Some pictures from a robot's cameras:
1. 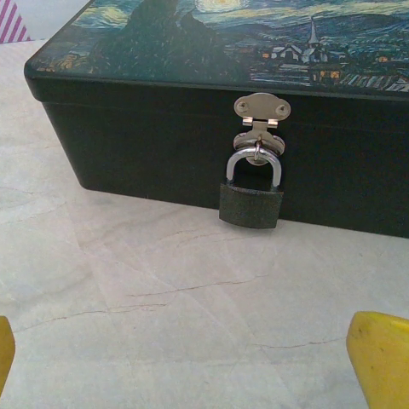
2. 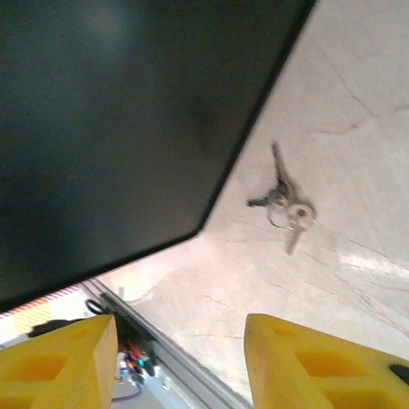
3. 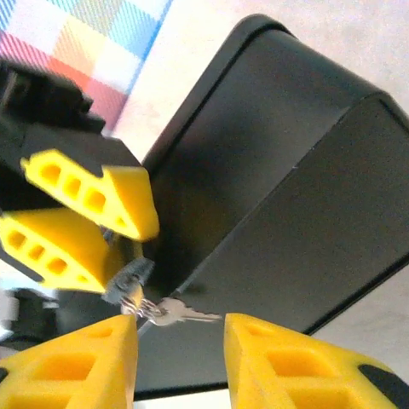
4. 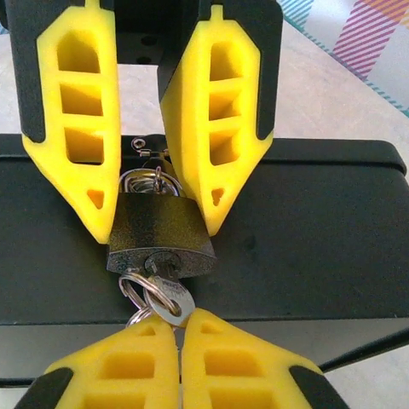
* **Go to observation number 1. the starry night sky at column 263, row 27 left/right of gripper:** right
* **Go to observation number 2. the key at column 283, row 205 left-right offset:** right 67 mm
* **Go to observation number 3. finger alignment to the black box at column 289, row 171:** right 41 mm, up 29 mm
